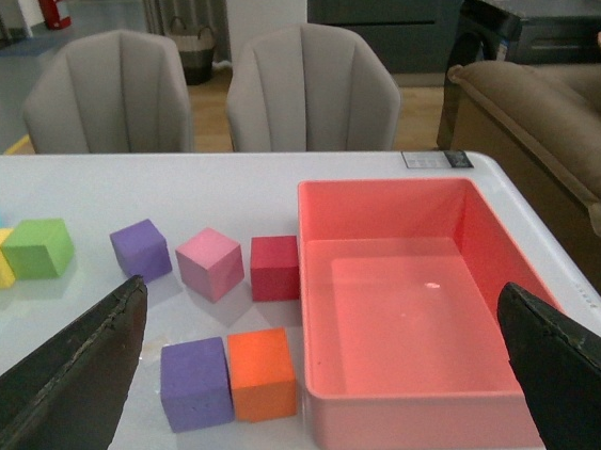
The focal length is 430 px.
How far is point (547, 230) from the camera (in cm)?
67.2
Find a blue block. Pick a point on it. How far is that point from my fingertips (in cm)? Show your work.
Where the fingertips would meet: at (321, 294), depth ≈ 10.0 cm
Blue block: at (195, 383), depth ≈ 39.2 cm
Ahead = object depth - fingertip depth = 39.2 - 10.0 = 29.2 cm
Right of the fingertips ≈ -9.3 cm
Down from the fingertips ≈ 14.9 cm
Distance = sqrt(ahead^2 + right^2 + down^2) = sqrt(29.2^2 + (-9.3)^2 + 14.9^2) = 34.1 cm
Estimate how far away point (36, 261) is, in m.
0.582
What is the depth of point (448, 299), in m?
0.553
